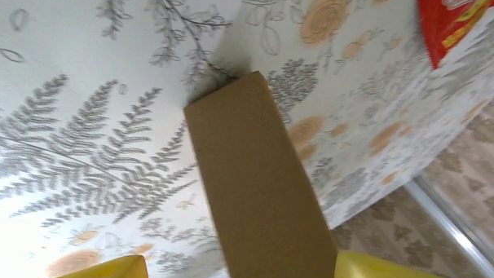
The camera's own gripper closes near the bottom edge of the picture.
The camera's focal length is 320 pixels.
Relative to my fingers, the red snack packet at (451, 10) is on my right.
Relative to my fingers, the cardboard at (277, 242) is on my right.
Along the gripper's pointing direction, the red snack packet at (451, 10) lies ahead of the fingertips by 0.13 meters.
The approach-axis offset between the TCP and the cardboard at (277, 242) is 0.02 meters.
